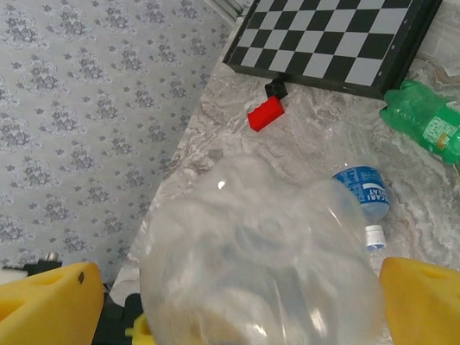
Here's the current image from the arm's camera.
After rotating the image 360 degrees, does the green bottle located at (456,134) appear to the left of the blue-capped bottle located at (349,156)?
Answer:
no
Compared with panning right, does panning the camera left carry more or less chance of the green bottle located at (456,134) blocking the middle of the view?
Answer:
less
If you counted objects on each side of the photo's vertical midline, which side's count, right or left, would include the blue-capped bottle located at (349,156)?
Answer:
right
